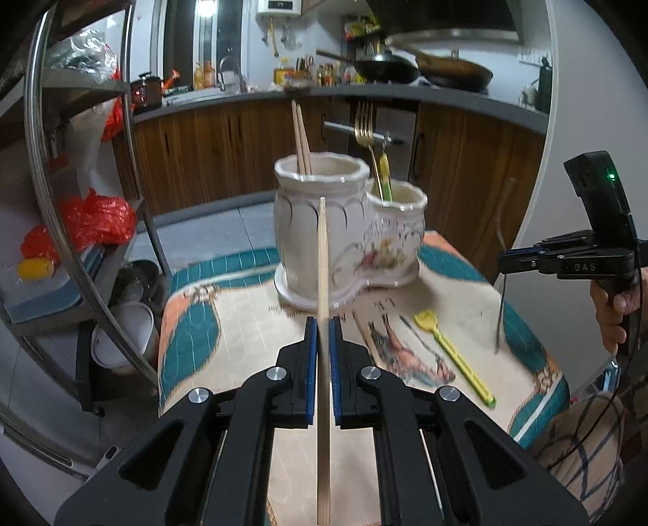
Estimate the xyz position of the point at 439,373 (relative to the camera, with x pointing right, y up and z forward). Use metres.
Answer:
(0.118, -0.107, 0.212)

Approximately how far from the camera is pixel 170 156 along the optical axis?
4.043 ft

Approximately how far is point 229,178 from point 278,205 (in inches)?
58.97

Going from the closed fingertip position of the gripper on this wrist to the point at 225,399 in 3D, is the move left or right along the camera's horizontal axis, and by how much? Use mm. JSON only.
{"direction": "left", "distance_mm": 33}

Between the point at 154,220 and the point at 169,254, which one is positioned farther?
the point at 154,220

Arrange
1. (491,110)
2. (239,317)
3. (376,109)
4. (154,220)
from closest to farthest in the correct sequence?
(239,317) < (491,110) < (376,109) < (154,220)

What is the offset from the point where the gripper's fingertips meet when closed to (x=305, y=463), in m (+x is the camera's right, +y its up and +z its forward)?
(-0.011, -0.117, 0.016)

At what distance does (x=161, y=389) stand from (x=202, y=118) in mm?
1529

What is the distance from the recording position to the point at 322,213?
166 mm

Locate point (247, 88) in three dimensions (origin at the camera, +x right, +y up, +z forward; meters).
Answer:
(-0.565, 1.358, 1.498)

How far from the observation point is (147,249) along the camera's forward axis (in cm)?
126.7

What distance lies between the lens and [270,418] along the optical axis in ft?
0.213

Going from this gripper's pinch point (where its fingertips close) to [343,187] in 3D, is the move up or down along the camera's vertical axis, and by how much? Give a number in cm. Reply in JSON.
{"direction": "up", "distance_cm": 9.7}

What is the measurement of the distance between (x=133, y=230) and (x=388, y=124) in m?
0.855

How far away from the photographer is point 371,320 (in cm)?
27.0

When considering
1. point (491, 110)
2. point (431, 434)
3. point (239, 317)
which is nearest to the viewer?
point (431, 434)

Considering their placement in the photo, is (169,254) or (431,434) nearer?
(431,434)

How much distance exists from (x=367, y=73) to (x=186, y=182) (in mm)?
1252

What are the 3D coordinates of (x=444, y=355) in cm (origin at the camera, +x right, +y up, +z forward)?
(13.1, -9.5, 22.9)

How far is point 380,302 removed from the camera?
29.3 cm

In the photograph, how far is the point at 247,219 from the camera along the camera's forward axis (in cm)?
154.7

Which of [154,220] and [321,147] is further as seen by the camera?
[154,220]

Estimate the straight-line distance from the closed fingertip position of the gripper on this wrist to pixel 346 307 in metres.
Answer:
0.157

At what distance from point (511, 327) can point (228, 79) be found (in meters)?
2.188

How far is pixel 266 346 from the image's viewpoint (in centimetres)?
23.8

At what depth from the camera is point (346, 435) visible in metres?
0.168

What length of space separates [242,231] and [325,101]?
869 millimetres
